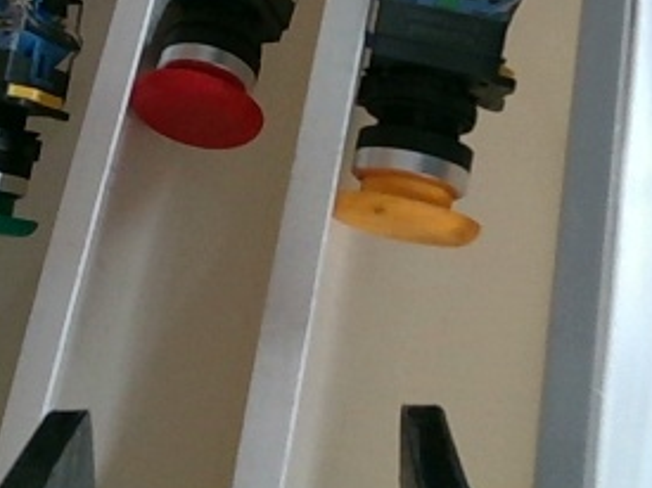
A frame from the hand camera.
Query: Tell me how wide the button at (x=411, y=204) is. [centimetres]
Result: That'd be about 1.5 centimetres.
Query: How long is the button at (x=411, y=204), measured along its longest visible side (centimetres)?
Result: My estimate is 3.3 centimetres.
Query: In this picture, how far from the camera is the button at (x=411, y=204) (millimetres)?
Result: The button at (x=411, y=204) sits about 218 millimetres away.
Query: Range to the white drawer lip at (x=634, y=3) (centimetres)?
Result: Roughly 19.6 centimetres from the viewpoint.
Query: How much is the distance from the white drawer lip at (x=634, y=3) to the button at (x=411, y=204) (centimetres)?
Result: Just about 6.8 centimetres.
